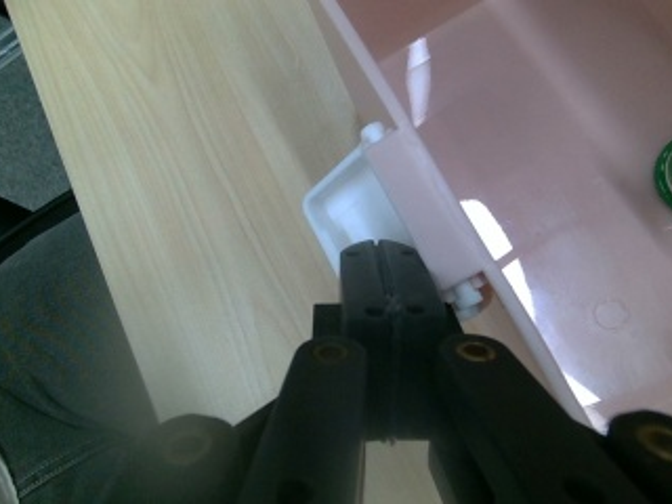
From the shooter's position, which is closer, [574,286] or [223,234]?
[574,286]

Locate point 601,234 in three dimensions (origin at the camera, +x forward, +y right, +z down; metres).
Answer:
(0.193, 0.113, -0.008)

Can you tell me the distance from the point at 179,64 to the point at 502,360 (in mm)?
248

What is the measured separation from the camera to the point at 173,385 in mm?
230

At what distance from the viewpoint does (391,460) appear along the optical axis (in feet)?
0.663

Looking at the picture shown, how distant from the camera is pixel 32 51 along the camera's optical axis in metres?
0.281

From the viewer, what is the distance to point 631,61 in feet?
0.653

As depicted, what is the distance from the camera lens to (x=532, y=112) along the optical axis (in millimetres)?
206

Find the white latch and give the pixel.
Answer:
(345, 215)

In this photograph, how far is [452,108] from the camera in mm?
213

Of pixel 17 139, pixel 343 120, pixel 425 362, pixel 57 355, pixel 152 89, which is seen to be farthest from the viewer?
pixel 17 139

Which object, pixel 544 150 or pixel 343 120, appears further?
pixel 343 120

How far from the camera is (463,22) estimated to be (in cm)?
21.8

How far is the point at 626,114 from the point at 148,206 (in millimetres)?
236

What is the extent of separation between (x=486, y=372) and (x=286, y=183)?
177mm

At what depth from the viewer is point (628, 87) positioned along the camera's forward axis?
0.650ft

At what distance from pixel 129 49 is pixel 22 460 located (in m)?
0.282

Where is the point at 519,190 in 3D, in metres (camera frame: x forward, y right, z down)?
(0.203, 0.082, -0.028)
